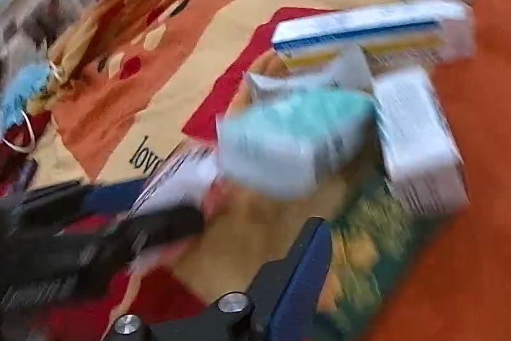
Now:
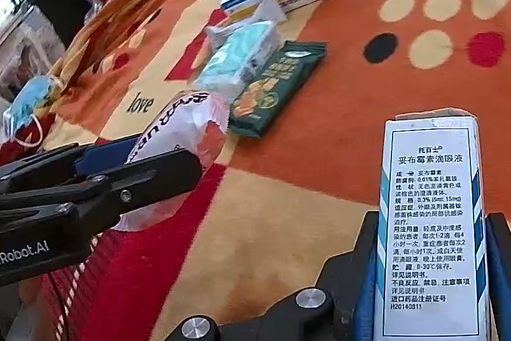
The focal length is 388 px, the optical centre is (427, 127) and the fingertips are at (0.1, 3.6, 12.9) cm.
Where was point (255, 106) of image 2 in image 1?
[341, 299]
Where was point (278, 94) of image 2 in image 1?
[379, 280]
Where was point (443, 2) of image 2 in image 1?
out of view
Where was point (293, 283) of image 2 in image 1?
out of view
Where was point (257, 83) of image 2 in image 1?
[340, 243]
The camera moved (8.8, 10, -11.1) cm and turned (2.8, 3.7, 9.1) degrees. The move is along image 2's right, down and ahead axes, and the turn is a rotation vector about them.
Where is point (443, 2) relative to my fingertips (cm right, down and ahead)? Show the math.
In image 1: out of view, so can't triangulate
Estimated depth ~ 30.1 cm
Right of the camera ~ 1.3 cm
Down from the camera ~ -10.1 cm
Offset = (right, down, depth) - fingertips = (1.3, -10.1, 30.1) - (0.1, 3.6, 12.9) = (1.2, -13.7, 17.2) cm
Between the fingers? no
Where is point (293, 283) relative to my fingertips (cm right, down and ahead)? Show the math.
In image 1: out of view, so can't triangulate
Estimated depth ~ 17.5 cm
Right of the camera ~ -6.7 cm
Down from the camera ~ 7.8 cm
Offset = (right, down, depth) - fingertips = (-6.7, 7.8, 17.5) - (0.1, 3.6, 12.9) = (-6.8, 4.2, 4.6) cm
Between the fingers? no
